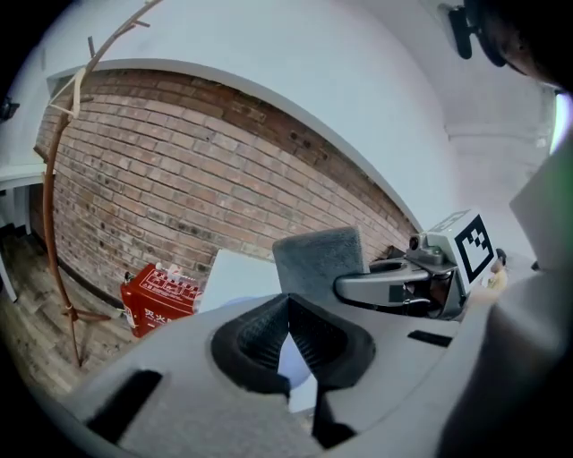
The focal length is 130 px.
Prompt: What's nearer the camera in this picture, the spot at (388, 163) or the spot at (404, 246)?
Response: The spot at (388, 163)

Prompt: At what distance from the camera does the spot at (411, 209) appear?
Response: Around 790 mm

Prompt: Based on this photo, what's the distance between the spot at (340, 209) and the spot at (336, 129)?
Response: Around 437 mm

Prompt: How far away does the spot at (336, 129) sit from the point where this was shot?
Response: Around 479 mm

Prompt: The spot at (324, 113) closer than the spot at (340, 209)?
Response: Yes

Prompt: How far from the camera would you say the spot at (299, 159) is?
Response: Around 616 mm

